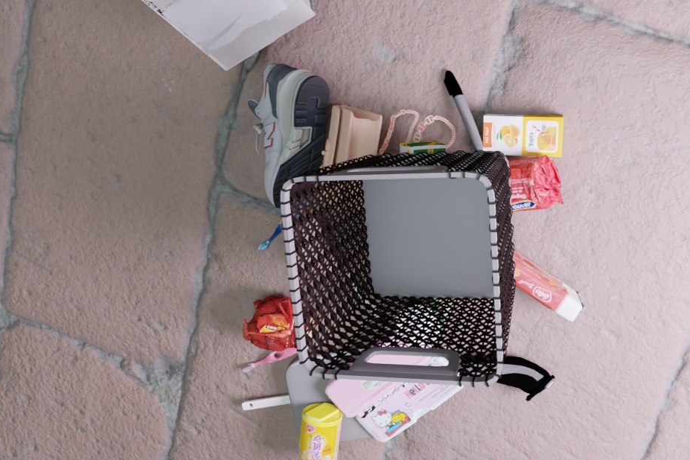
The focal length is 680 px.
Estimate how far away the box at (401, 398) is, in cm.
113.1
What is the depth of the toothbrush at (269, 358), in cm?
119.9
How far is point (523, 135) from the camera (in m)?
1.001
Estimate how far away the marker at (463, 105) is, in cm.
102.7
